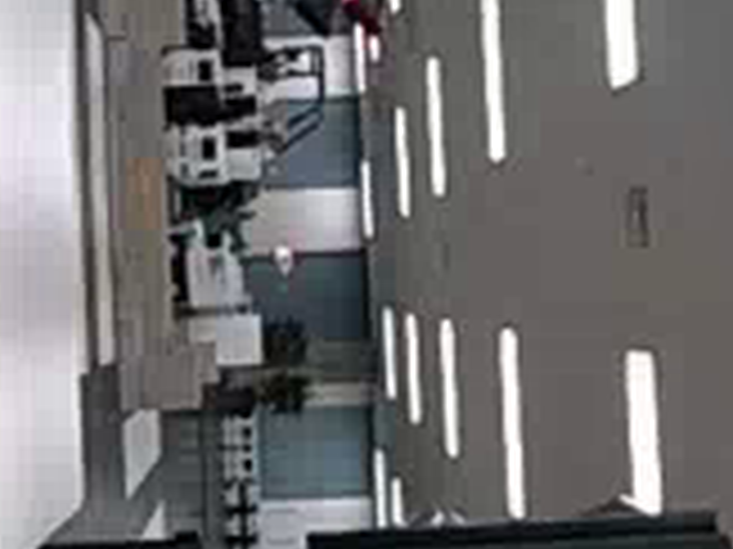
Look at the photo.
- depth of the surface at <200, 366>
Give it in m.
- Roughly 7.19 m
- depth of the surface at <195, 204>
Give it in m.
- Roughly 9.01 m
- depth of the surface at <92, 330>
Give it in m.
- Roughly 5.71 m
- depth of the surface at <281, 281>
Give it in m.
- Roughly 9.32 m
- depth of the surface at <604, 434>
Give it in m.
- Roughly 4.88 m
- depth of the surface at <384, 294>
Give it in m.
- Roughly 8.85 m
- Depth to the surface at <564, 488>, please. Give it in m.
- Roughly 5.54 m
